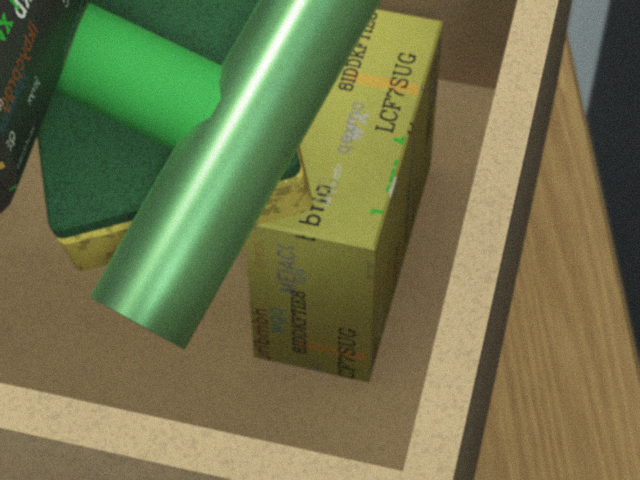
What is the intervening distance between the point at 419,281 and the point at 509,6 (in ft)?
0.317

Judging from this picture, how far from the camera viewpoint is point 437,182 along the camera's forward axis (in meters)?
0.511

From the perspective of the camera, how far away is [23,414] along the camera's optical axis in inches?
10.50

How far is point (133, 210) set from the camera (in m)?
0.393

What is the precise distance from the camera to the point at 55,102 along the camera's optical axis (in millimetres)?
414

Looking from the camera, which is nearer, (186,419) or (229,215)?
(229,215)

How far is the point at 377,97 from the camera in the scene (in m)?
0.441

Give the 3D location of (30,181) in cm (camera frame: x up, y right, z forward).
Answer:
(2.0, -9.7, 51.2)

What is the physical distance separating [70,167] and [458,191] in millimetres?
155

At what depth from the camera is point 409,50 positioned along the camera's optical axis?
45.2 centimetres

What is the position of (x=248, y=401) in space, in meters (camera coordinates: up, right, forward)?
(-0.049, -0.022, 0.461)

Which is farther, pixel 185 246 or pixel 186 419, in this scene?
pixel 186 419

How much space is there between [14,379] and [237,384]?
6.8cm

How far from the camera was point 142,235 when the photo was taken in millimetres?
369

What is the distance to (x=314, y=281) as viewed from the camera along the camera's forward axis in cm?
42.8

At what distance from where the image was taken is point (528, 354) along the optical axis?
0.474 m

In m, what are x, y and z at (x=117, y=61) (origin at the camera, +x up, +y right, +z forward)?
(0.045, -0.051, 0.382)

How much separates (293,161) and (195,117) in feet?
0.101

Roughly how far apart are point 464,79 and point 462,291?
0.263m

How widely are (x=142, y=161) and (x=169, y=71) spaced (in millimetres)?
31

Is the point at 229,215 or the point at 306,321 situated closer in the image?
the point at 229,215
